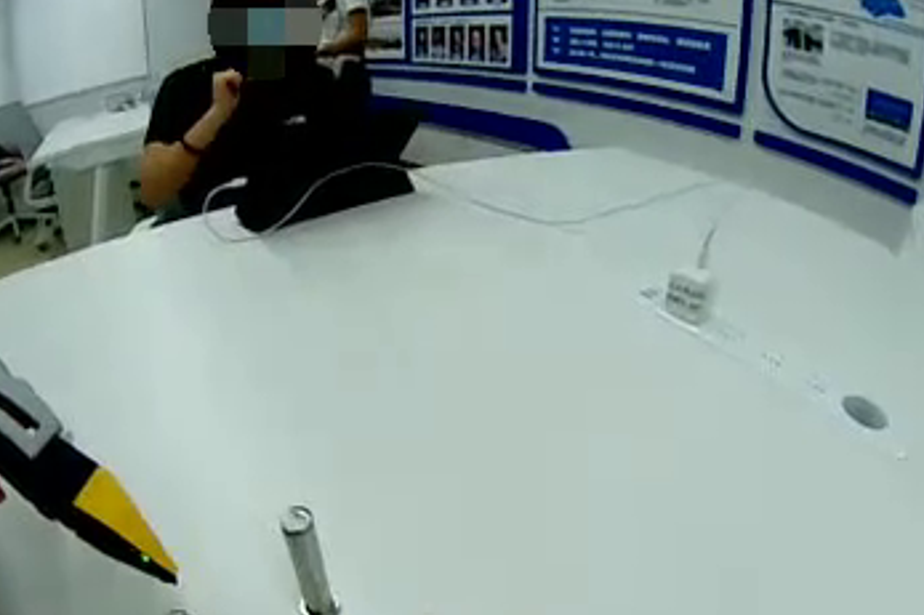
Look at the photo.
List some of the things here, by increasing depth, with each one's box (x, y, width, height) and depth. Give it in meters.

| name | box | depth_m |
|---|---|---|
| white power adapter | [666, 266, 50, 59] | 0.400 |
| black laptop | [234, 104, 187, 130] | 0.612 |

